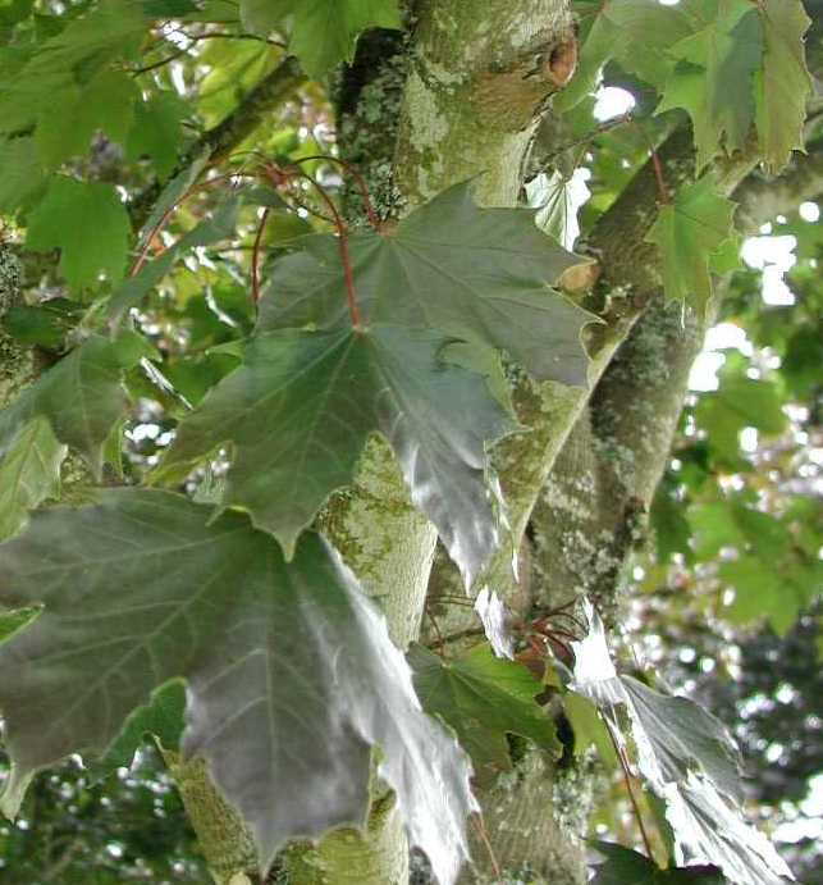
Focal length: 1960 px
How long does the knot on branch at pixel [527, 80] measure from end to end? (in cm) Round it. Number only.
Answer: 5
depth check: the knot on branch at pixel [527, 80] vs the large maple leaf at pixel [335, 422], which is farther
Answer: knot on branch
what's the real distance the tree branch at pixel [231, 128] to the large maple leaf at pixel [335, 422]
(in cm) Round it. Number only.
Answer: 64
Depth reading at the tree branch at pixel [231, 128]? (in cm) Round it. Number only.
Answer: 133
